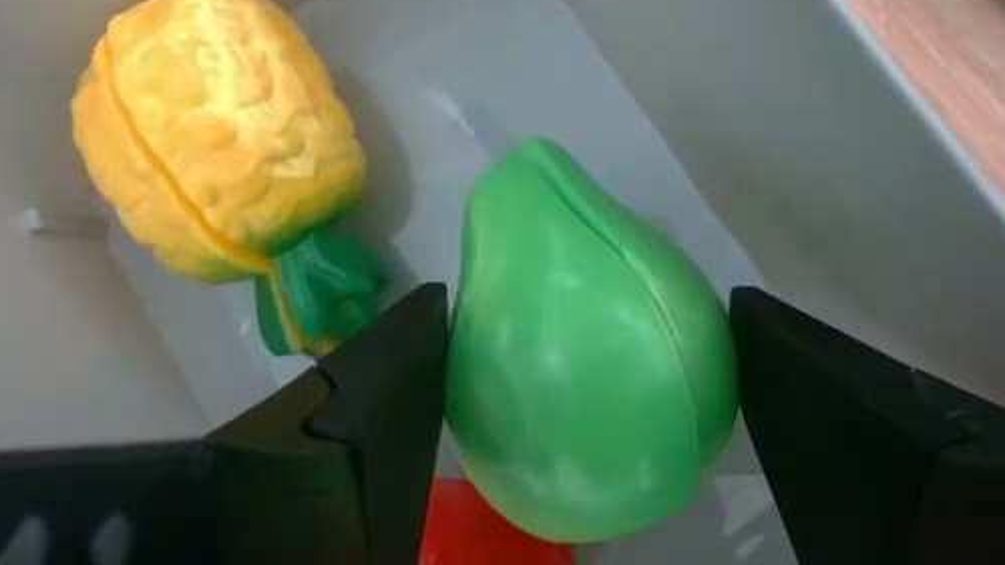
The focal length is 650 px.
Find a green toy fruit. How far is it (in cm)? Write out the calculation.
Pixel: (589, 407)
Edge pixels: (452, 328), (733, 363)
Size in pixels = sqrt((733 - 452)**2 + (363 - 328)**2) = 283 px
Actual size ~ 4.2 cm
Depth = focal length * actual size / size in pixels = 650 * 4.2 / 283 = 9.6 cm
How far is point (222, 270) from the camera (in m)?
0.113
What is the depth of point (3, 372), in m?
0.109
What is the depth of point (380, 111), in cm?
15.1
